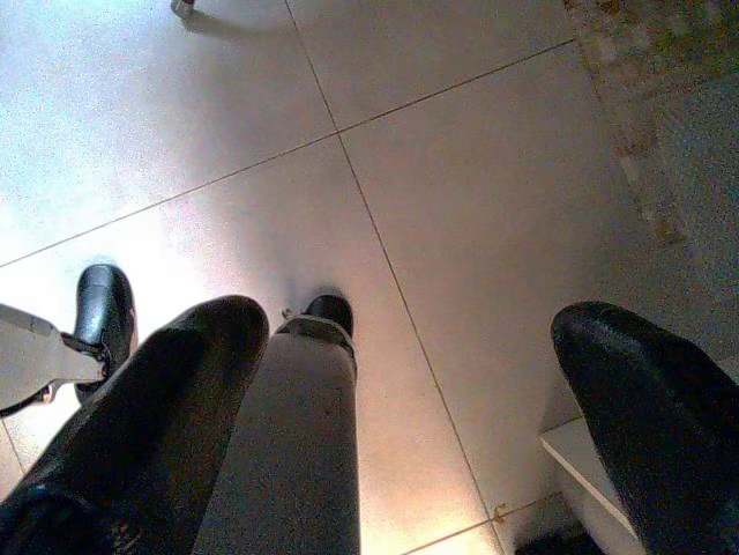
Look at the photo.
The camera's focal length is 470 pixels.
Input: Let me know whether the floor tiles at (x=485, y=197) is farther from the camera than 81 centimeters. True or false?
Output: False
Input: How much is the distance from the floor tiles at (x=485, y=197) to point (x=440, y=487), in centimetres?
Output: Around 39.4 centimeters
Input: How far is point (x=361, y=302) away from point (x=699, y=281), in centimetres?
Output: Around 45.5 centimeters
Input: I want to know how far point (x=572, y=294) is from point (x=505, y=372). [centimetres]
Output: Around 13.7 centimeters
